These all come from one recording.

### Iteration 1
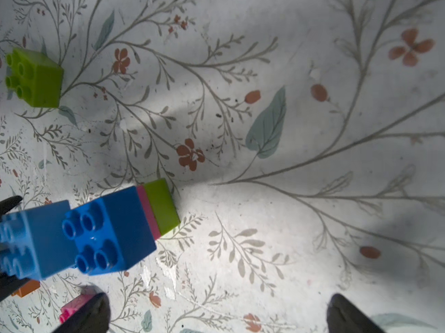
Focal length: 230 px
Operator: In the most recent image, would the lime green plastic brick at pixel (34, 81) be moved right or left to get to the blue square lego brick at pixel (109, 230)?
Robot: Right.
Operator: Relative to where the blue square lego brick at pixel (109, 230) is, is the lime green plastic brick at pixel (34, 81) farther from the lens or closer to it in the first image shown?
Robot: Farther.

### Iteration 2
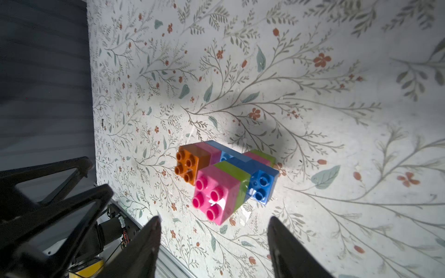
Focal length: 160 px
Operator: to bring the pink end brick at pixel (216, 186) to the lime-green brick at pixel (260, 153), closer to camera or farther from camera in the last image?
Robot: Farther.
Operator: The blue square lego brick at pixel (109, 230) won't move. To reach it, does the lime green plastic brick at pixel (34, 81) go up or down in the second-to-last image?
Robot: Down.
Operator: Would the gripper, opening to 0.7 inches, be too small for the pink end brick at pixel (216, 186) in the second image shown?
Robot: Yes.
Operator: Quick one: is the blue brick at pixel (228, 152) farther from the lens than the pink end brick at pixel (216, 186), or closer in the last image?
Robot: Farther.
